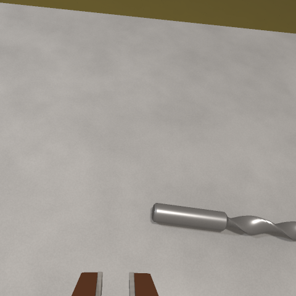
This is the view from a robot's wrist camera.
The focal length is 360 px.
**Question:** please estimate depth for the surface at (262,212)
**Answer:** approx. 22 centimeters

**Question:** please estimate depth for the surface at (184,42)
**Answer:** approx. 32 centimeters

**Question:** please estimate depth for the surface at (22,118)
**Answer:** approx. 23 centimeters

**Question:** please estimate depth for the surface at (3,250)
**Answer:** approx. 18 centimeters

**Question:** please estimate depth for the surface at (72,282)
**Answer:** approx. 17 centimeters

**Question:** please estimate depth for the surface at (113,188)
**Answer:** approx. 21 centimeters

